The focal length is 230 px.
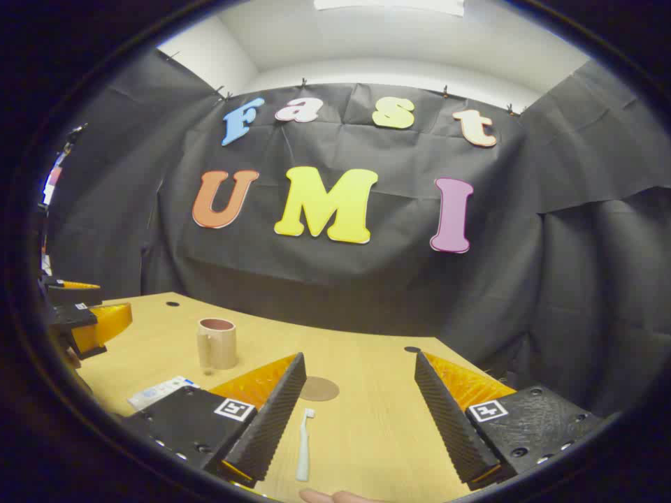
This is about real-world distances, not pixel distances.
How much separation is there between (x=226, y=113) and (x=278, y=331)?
1.383 metres

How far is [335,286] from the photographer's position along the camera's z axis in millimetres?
761

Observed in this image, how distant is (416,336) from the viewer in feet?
2.374

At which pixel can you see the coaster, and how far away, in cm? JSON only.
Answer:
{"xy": [319, 388], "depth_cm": 35.6}

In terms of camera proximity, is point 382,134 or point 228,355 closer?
point 228,355

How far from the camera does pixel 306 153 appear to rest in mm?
859

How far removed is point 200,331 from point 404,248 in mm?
642

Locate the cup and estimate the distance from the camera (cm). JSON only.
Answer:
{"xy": [217, 343], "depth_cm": 34.9}

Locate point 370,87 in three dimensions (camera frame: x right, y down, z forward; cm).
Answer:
(14.3, -99.2, 86.9)

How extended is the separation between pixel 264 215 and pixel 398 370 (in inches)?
29.72

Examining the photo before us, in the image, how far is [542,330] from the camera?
49.5cm

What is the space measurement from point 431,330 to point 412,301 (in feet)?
0.505

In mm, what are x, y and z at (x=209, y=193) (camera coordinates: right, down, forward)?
(-608, -311, 908)

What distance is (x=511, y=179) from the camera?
0.639 metres

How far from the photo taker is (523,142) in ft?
2.035

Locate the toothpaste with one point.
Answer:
[159, 391]

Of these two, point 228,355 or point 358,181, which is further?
point 358,181

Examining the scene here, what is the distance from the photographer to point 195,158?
0.947 m

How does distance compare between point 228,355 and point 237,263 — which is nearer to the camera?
point 228,355

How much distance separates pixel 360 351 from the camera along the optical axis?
0.573 meters

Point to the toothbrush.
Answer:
(303, 445)
